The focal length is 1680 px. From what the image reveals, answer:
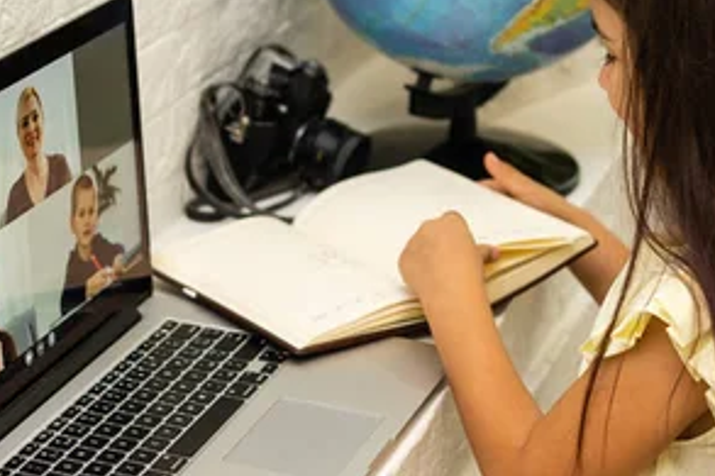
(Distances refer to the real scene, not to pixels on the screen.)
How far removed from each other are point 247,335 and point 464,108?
1.40 ft

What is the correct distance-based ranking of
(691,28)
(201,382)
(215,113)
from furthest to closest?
1. (215,113)
2. (201,382)
3. (691,28)

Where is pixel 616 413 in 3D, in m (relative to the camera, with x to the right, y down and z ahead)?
(0.17, 0.12, 1.13)

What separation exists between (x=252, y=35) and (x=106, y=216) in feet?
1.38

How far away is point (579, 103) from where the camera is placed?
1927 mm

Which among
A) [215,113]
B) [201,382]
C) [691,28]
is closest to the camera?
[691,28]

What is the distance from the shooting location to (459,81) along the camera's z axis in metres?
1.66

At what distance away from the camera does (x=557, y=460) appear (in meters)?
1.15

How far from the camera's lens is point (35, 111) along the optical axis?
3.97 feet

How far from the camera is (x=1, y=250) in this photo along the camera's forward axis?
46.8 inches

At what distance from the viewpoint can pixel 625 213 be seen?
1842 millimetres

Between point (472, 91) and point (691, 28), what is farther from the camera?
point (472, 91)

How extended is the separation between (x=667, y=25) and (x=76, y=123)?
1.48 ft

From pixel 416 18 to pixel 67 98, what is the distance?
392 millimetres

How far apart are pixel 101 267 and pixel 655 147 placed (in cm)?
45

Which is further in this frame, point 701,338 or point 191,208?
point 191,208

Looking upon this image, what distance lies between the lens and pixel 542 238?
1.41 metres

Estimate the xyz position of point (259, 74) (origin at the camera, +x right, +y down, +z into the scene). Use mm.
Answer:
(-93, -157, 1610)

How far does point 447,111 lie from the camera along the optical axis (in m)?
1.67

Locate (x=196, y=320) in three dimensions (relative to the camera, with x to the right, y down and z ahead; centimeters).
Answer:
(-13, 7, 138)

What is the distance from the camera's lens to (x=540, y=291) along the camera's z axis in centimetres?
154

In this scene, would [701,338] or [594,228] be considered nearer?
[701,338]

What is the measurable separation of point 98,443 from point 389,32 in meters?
0.54
